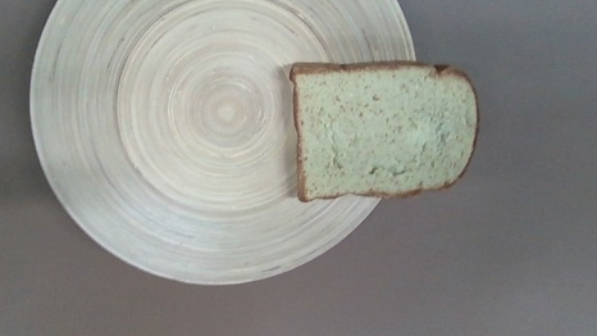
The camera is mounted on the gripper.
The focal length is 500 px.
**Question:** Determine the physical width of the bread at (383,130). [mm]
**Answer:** Maybe 139 mm.

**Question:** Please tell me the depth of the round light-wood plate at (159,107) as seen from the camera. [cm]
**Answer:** I'd say 40.3 cm.

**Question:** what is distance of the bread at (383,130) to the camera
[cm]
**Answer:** Looks like 39.5 cm.

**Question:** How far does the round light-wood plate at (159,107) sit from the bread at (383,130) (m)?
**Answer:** I get 0.181 m.

